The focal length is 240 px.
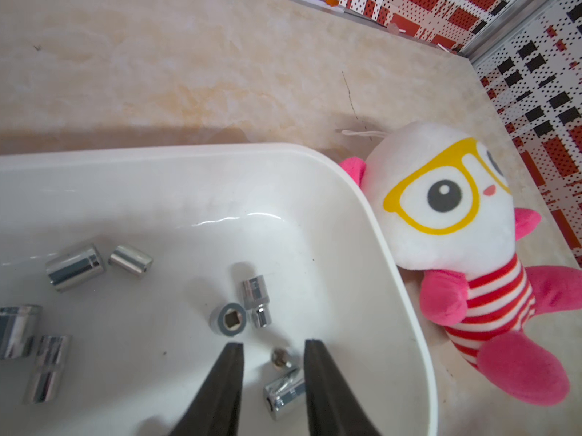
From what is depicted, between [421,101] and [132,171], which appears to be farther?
[421,101]

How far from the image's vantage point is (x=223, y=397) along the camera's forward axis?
0.07 m

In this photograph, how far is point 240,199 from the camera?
16.2 centimetres

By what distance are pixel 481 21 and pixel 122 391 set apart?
0.74 meters

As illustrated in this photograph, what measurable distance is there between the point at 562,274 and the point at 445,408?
0.14m

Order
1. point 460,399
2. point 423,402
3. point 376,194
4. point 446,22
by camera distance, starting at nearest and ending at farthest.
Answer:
point 423,402 < point 376,194 < point 460,399 < point 446,22

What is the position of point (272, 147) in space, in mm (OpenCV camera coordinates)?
(-10, -36, 133)

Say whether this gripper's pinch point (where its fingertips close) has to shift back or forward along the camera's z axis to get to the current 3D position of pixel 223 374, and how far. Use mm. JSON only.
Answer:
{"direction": "back", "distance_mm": 21}

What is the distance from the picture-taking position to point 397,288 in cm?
14.3

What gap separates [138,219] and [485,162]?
0.23 m

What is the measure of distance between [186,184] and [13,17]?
0.18m

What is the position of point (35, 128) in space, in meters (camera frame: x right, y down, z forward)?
(-0.160, -0.053, 0.140)

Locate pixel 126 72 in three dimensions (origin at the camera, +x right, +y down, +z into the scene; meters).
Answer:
(-0.128, -0.107, 0.180)

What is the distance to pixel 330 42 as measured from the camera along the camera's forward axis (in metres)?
0.32

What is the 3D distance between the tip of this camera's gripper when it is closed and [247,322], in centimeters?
6.8

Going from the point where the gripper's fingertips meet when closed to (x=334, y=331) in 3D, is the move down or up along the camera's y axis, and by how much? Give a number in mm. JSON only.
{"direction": "down", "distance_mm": 27}

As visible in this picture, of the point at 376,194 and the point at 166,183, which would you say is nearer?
the point at 166,183

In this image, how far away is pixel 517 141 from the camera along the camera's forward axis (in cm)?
53.0

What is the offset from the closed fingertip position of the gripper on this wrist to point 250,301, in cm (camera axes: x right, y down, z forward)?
(-1.9, 0.0, 6.0)

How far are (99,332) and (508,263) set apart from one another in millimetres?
266

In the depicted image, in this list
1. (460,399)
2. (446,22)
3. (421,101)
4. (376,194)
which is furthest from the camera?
(446,22)

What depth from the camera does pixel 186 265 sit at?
15.1 centimetres

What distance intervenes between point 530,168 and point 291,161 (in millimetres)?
602

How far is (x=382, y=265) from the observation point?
0.15 metres

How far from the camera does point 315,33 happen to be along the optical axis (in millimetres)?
311

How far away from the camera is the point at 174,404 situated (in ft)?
0.42
